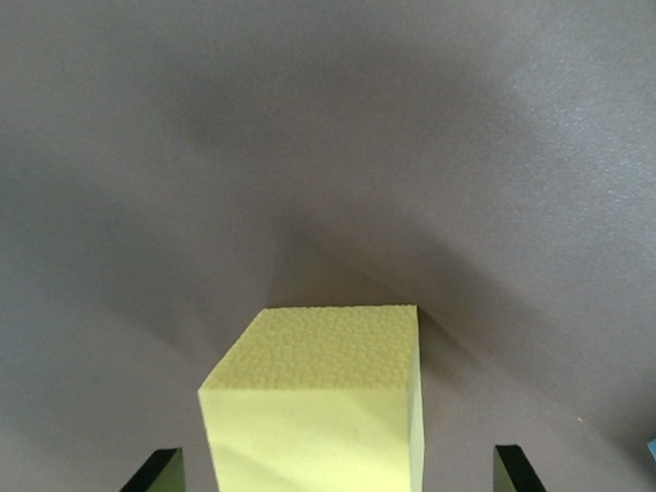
Of the yellow cube at [318, 412] and the spot at pixel [477, 176], nearest the camera position is the yellow cube at [318, 412].
Of the spot at pixel [417, 110] and the spot at pixel [208, 491], nearest the camera position is the spot at pixel [417, 110].
Of the spot at pixel [520, 491] and the spot at pixel [482, 12], nearest the camera position is the spot at pixel [520, 491].
The actual distance between the yellow cube at [318, 412] and the spot at pixel [634, 457] is close to 13.2 cm.
